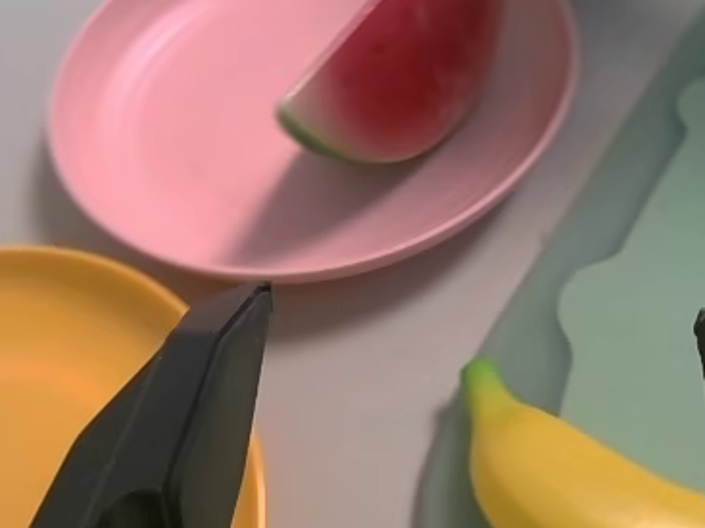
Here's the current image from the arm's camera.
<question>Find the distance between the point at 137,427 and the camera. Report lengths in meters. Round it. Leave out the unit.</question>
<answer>0.09</answer>
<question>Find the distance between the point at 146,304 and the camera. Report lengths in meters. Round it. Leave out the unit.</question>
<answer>0.26</answer>
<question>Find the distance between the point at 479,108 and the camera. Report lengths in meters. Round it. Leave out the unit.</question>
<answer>0.29</answer>
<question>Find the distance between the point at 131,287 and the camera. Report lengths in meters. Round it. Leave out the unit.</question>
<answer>0.26</answer>
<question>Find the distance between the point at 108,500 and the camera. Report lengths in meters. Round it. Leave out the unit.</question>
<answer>0.08</answer>
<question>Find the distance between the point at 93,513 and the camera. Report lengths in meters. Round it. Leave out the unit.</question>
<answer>0.08</answer>
